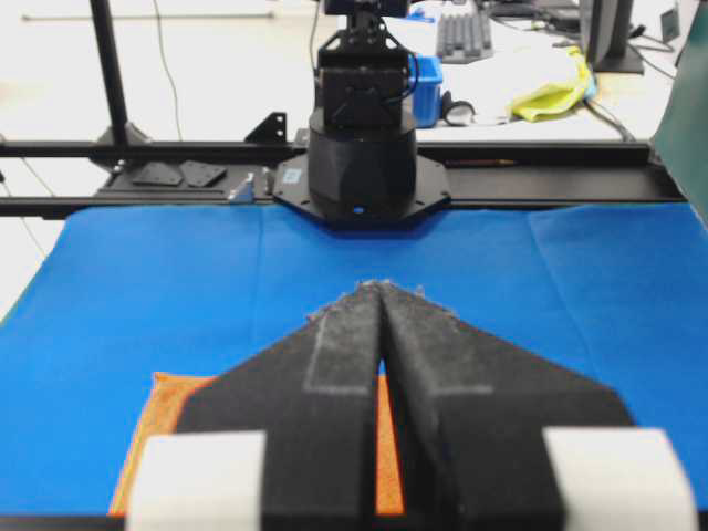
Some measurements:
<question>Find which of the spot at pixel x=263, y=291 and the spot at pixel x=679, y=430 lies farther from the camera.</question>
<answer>The spot at pixel x=263, y=291.</answer>
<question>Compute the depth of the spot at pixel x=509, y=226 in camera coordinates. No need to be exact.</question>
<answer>783 mm.</answer>
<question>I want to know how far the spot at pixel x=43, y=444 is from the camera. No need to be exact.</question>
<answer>519 mm.</answer>
